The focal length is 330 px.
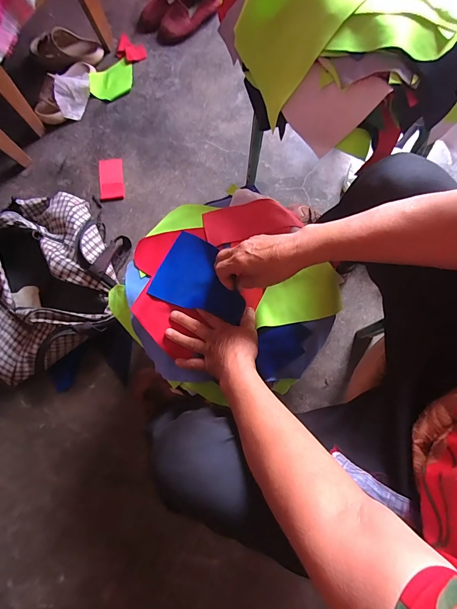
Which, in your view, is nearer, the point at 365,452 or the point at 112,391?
the point at 365,452

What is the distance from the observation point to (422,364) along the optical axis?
40.1 centimetres

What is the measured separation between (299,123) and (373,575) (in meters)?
0.485

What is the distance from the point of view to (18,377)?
0.772m

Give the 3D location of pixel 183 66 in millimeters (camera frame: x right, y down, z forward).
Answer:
(-141, -741, 1022)

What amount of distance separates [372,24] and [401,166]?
0.543 ft

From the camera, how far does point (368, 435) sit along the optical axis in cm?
38.0

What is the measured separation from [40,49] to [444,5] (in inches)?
43.44

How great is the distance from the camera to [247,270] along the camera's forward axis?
422 millimetres

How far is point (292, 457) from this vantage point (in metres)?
0.299

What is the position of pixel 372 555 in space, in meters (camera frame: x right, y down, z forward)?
(0.096, 0.167, 0.219)

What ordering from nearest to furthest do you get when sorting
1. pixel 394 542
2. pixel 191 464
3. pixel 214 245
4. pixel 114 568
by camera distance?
pixel 394 542
pixel 191 464
pixel 214 245
pixel 114 568

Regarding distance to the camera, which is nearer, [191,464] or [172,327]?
[191,464]

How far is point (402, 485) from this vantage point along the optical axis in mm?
334

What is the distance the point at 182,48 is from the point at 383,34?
89.4 cm

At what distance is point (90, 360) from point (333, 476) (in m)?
0.681

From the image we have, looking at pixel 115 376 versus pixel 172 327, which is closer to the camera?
pixel 172 327

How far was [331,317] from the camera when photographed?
19.46 inches

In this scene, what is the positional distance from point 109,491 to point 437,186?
84.1cm

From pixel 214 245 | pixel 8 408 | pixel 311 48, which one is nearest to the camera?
pixel 311 48

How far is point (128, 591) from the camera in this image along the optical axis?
0.688 m

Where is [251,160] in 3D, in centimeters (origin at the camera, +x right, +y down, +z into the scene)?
(5.2, -32.8, 74.7)

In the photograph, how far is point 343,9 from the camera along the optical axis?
1.273 ft
